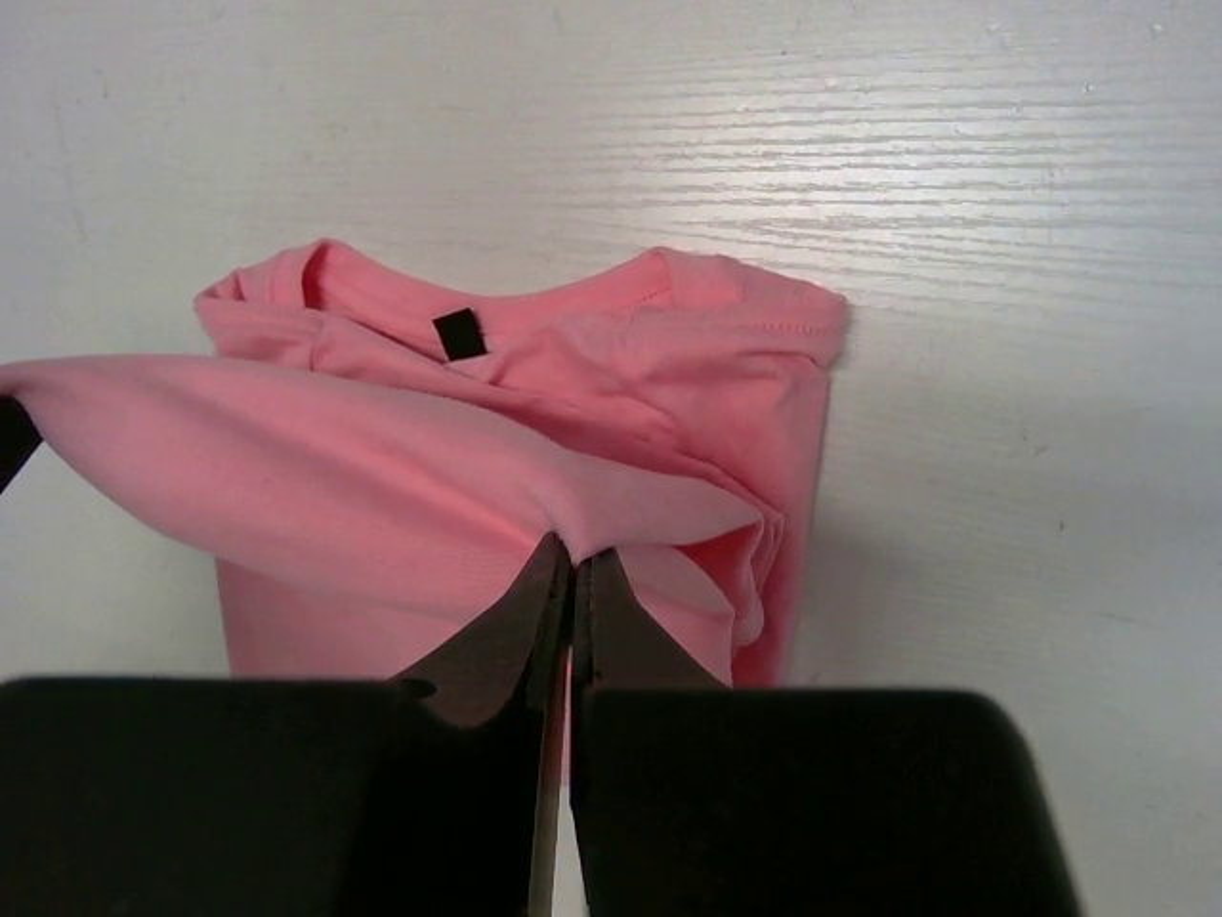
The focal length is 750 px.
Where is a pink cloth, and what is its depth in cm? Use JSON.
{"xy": [371, 482], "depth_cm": 16.8}
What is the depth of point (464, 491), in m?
0.160
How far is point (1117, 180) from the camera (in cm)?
19.6
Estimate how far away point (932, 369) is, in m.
0.221
